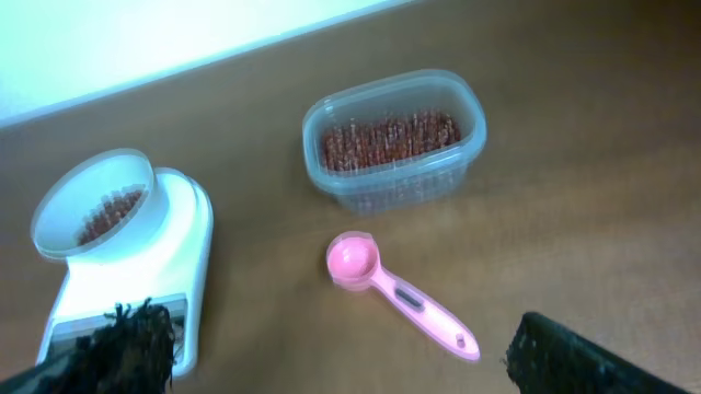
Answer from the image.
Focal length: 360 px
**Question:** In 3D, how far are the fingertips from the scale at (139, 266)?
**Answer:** Around 317mm.

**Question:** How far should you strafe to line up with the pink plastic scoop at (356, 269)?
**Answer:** Right: 7mm.

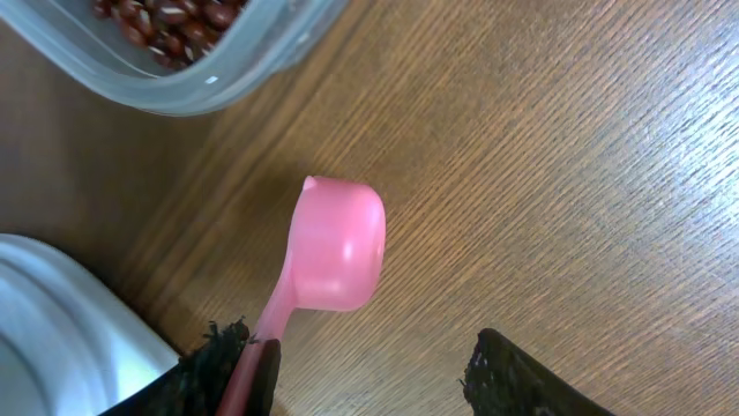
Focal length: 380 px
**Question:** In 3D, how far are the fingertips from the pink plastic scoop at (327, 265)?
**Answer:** Around 41mm.

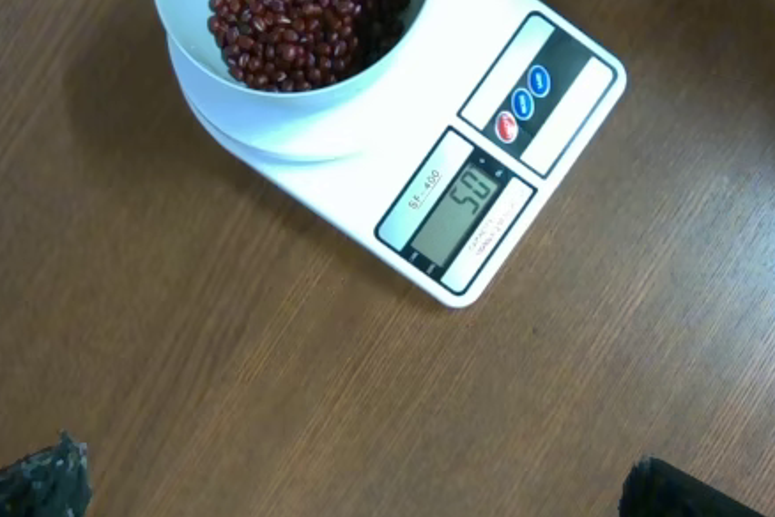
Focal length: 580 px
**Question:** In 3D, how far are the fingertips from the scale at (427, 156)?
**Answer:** Around 219mm.

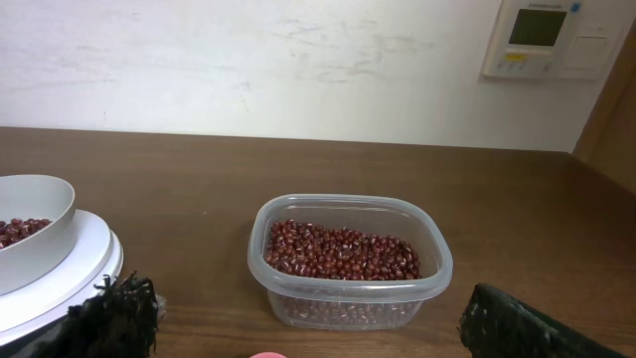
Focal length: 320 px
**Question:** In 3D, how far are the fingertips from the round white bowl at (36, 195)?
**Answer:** Around 330mm.

